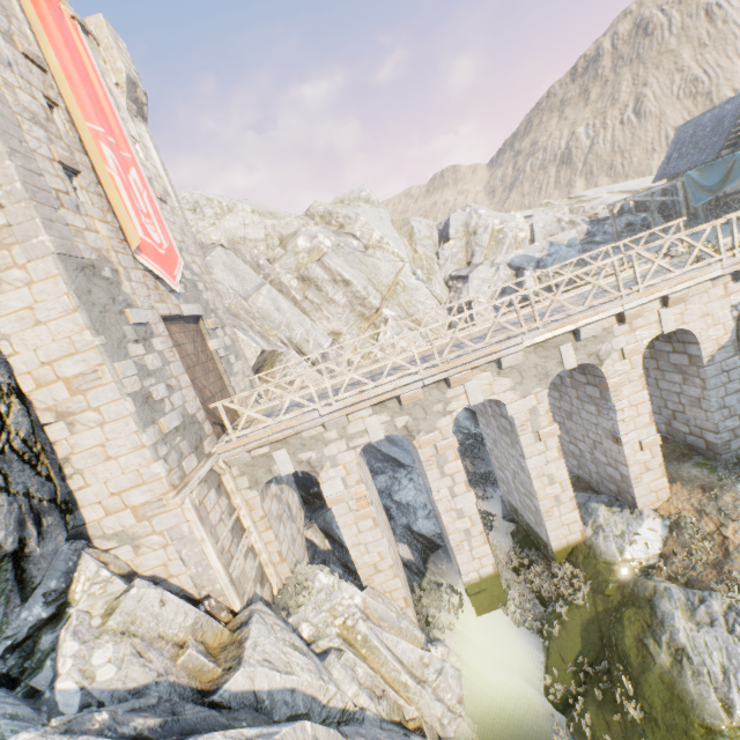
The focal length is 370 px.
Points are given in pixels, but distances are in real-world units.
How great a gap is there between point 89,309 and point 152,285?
3233 millimetres

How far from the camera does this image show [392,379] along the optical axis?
1091cm

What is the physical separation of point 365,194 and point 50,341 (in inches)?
1227

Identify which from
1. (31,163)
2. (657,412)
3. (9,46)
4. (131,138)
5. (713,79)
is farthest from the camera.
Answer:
(713,79)

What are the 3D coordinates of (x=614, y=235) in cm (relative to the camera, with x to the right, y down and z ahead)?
(1828, -1007, 2766)

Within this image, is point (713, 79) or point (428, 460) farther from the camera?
point (713, 79)

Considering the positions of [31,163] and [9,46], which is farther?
[9,46]

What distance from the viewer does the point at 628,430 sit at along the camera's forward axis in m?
11.3

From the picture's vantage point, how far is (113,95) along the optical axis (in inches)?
497

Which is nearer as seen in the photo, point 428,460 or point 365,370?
point 428,460

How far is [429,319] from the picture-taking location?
2798cm

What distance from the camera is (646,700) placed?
25.3ft

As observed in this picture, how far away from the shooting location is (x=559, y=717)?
8914 mm

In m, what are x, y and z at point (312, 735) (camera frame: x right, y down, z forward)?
(-0.90, 5.75, 5.81)

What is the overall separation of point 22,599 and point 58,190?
25.4 feet

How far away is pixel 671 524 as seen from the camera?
1124 centimetres

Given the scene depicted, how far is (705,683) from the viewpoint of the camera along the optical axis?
7359 millimetres

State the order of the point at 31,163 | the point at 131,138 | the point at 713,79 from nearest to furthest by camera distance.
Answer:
1. the point at 31,163
2. the point at 131,138
3. the point at 713,79

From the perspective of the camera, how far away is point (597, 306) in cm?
1049

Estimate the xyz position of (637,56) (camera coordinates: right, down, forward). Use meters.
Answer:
(57.20, -67.08, 79.06)

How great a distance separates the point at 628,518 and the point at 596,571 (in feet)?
7.02

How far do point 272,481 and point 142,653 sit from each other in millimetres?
6227

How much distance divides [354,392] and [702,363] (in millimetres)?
10580
